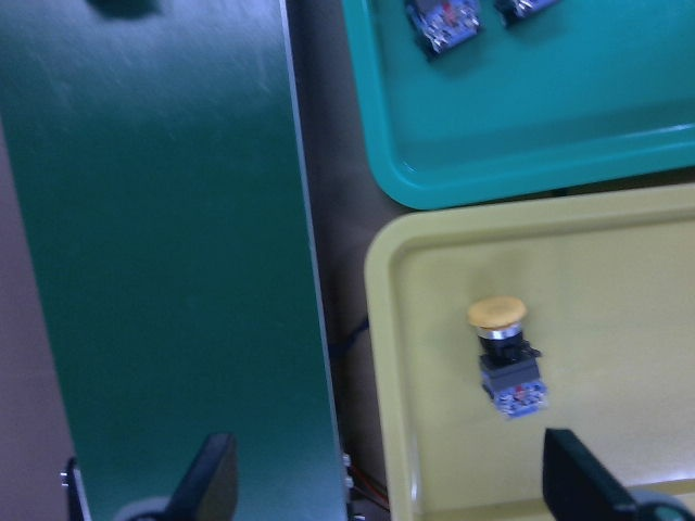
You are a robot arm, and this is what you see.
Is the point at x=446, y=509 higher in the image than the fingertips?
no

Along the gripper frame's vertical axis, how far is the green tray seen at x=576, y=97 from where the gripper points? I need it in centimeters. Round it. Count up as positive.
15

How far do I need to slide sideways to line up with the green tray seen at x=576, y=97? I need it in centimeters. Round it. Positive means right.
14

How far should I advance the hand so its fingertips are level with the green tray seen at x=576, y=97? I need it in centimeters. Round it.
19

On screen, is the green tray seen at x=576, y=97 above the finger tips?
yes

